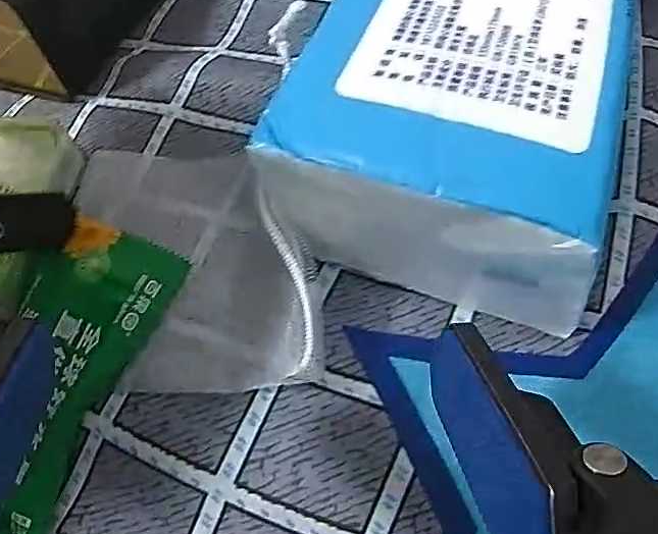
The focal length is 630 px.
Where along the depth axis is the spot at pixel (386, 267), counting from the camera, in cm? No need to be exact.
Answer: 18
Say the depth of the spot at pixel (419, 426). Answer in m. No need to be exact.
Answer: 0.16
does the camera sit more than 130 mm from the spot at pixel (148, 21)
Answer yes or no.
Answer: yes
